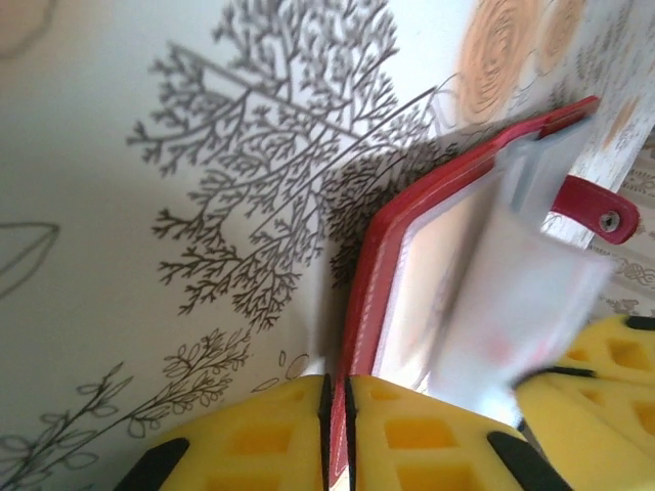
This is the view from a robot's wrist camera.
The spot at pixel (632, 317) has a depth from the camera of 129 mm.
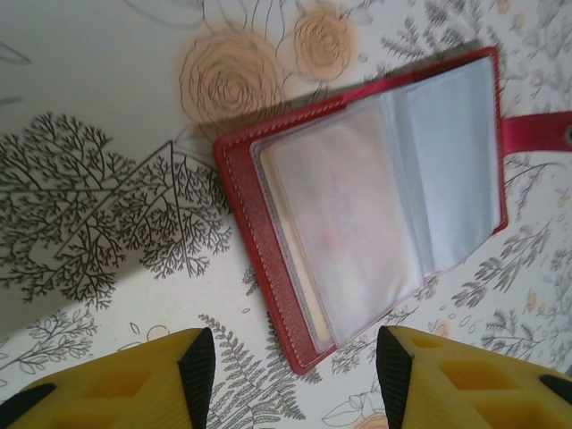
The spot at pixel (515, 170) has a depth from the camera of 215 mm.
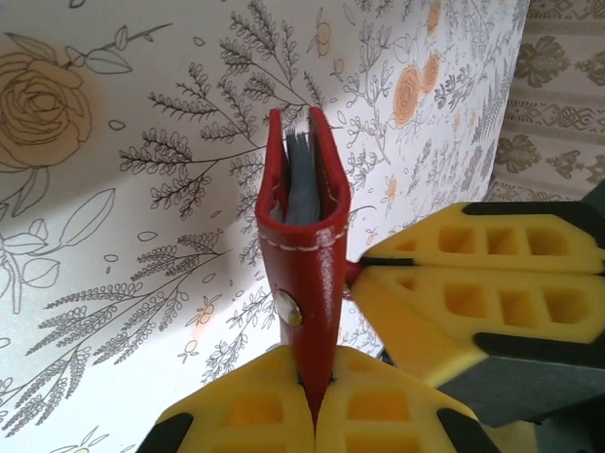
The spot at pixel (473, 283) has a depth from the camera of 101 mm.
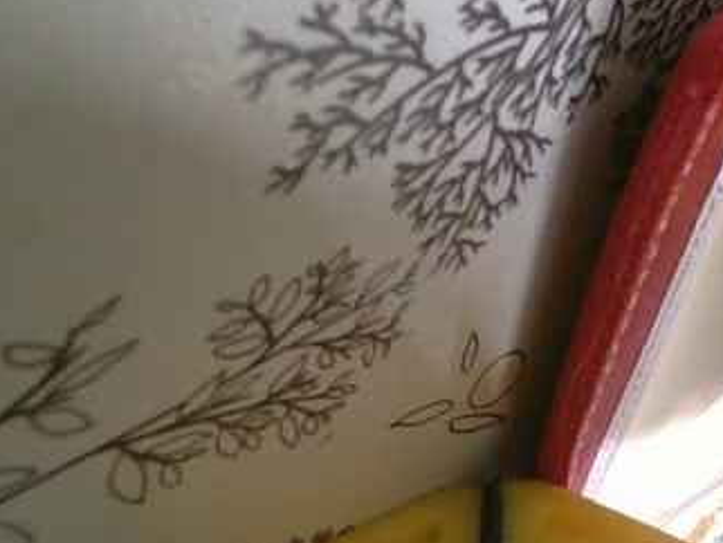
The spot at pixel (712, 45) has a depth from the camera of 60 mm.
